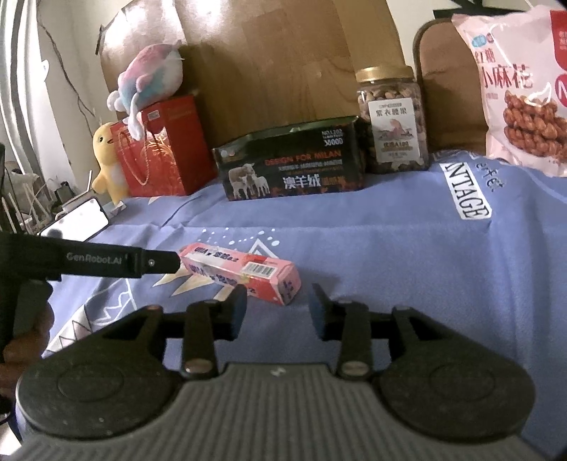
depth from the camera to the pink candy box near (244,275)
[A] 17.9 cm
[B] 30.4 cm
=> [A] 17.9 cm
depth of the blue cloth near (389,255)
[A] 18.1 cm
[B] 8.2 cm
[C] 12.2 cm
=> [A] 18.1 cm
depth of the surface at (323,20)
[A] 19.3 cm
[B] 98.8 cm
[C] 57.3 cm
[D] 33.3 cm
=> [D] 33.3 cm
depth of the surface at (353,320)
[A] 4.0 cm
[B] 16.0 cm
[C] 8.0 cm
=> [C] 8.0 cm
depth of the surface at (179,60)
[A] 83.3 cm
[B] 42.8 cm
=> [B] 42.8 cm
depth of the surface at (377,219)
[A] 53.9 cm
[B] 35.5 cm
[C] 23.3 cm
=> [C] 23.3 cm
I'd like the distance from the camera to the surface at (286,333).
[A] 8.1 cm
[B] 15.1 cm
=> [B] 15.1 cm
